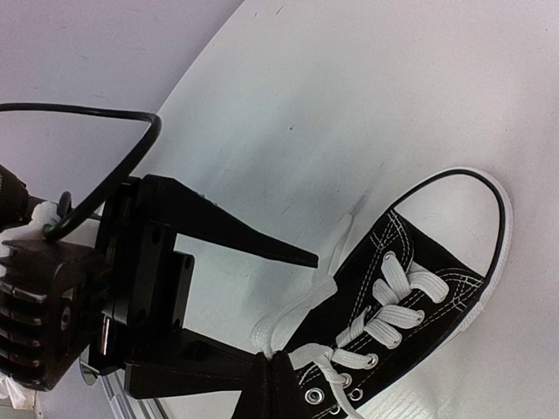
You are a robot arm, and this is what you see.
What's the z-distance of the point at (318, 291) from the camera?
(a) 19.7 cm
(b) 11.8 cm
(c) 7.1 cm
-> (a)
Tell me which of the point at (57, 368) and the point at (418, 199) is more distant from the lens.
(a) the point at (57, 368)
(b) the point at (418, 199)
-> (b)
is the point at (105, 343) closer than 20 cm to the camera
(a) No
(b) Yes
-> (b)
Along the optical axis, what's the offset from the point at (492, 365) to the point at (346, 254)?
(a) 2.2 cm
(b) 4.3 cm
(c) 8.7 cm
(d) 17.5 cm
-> (c)
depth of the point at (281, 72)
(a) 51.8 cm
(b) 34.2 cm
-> (b)
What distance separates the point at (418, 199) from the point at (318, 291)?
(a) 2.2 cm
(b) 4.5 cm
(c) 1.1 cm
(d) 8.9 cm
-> (d)
